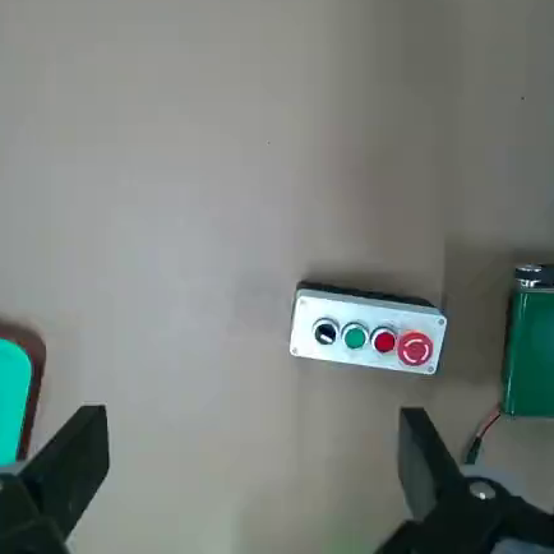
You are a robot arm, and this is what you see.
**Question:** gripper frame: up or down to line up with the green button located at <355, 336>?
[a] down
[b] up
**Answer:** a

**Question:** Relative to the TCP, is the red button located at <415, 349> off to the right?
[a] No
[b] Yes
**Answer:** b

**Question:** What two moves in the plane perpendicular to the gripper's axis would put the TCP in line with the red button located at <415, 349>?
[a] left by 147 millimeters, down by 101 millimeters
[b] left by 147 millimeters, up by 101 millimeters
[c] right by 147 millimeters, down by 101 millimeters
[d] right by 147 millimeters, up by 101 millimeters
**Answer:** c

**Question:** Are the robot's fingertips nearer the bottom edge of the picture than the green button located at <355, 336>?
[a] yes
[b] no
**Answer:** a

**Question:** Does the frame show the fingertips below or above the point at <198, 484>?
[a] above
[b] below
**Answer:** a

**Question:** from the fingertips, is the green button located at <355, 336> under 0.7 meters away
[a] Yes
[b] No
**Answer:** a

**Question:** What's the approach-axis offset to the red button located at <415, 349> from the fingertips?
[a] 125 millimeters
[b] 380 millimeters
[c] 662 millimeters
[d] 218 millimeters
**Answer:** b

